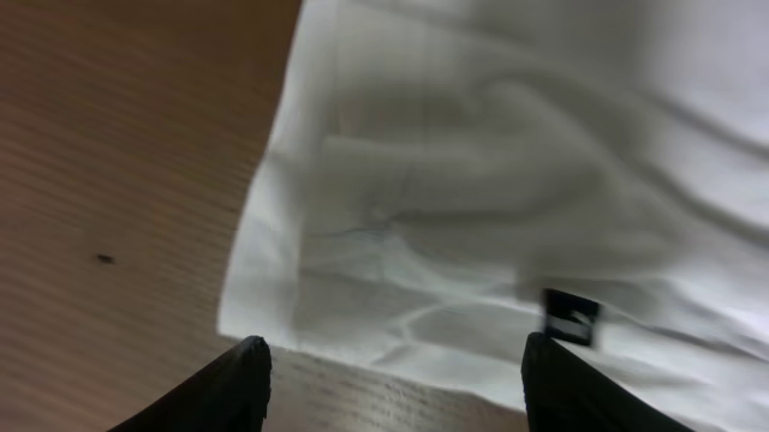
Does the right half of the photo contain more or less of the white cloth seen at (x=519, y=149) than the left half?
more
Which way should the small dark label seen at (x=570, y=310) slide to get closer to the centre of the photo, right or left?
left
